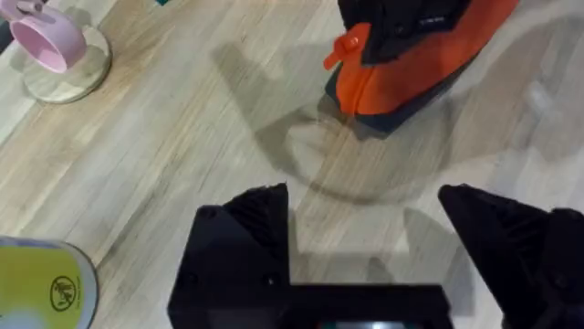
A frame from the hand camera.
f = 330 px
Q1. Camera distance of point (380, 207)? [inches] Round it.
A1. 12 in.

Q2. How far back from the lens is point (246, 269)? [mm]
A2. 130 mm.

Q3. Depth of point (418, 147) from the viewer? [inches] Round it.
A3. 12 in.

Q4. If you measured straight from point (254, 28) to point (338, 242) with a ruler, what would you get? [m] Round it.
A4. 0.25 m.

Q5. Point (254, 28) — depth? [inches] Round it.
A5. 15 in.

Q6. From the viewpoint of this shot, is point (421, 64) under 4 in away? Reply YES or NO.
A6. NO.

